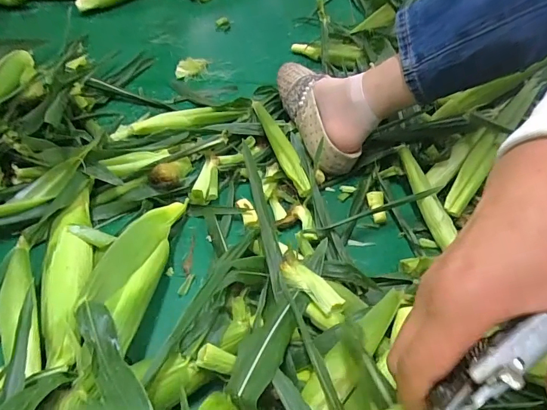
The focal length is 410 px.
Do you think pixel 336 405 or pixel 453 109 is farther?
pixel 453 109

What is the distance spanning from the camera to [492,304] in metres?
0.175

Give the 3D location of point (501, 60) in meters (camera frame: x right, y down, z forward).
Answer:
(0.256, -0.162, 0.453)

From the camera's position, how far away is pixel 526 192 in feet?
0.642

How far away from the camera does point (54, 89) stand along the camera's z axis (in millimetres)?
612

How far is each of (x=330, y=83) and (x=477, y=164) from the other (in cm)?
24.6

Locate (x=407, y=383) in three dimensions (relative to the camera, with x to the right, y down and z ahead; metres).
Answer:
(0.063, 0.084, 0.190)

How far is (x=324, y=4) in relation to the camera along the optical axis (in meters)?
1.072

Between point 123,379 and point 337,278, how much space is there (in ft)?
0.818

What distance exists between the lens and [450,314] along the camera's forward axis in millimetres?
182

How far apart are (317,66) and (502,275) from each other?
2.452 feet

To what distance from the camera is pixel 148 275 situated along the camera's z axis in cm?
45.6

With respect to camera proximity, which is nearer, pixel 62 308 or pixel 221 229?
pixel 62 308

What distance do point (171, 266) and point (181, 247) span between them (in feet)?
0.104

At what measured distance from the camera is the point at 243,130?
664mm

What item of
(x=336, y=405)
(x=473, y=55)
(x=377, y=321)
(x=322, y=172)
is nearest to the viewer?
(x=336, y=405)

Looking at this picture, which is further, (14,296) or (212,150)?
(212,150)

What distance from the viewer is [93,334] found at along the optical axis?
1.285 feet

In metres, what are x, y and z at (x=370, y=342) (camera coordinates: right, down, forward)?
(0.097, 0.139, 0.407)

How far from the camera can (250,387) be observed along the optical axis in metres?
0.372

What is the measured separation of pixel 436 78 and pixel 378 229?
211 mm

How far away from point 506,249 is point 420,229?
0.393m

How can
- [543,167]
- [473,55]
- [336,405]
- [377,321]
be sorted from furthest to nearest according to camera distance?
[473,55] > [377,321] > [336,405] > [543,167]
